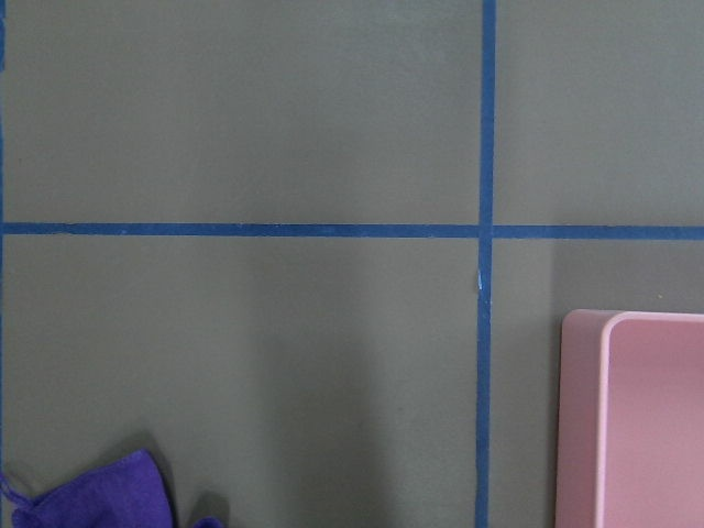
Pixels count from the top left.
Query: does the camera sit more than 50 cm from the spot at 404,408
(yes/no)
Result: no
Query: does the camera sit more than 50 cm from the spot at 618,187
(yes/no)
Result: no
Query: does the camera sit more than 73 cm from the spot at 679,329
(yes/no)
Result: no
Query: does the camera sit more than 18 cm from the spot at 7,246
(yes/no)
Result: yes
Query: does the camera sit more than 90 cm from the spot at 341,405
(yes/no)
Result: no
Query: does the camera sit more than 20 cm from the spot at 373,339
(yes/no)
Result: yes
